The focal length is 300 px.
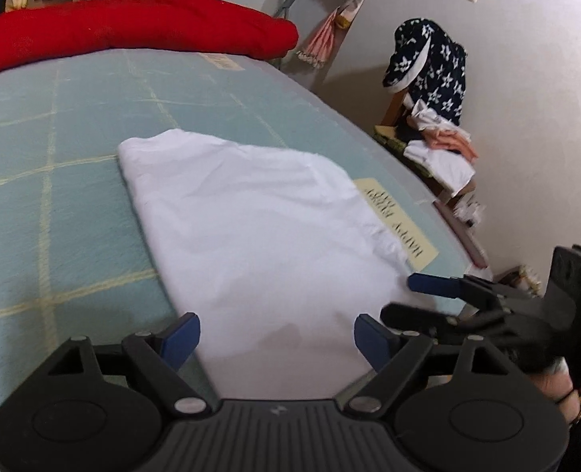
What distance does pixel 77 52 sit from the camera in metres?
0.426

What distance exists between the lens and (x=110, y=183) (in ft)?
0.783

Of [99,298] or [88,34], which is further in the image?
[88,34]

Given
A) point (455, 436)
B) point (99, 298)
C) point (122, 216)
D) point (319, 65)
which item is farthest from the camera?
point (319, 65)

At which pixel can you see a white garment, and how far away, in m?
[257,226], 0.260 m

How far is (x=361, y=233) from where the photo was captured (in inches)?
12.61

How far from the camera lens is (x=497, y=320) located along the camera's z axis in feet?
0.514

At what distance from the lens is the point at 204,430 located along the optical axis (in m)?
0.049

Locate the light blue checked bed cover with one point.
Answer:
[42, 178]

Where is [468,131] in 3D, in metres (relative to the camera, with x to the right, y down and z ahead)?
(0.860, -0.508, 1.186)

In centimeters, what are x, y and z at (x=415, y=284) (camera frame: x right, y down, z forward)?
(12.6, 4.8, 28.0)

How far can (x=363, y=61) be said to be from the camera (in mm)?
1520

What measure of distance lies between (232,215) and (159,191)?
6.7 cm

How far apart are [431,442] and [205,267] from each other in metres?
0.189

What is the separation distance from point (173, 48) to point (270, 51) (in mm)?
311

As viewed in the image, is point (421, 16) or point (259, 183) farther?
point (421, 16)

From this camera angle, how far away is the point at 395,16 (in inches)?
49.66

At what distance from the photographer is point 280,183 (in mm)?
318

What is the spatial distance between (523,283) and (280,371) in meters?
1.458
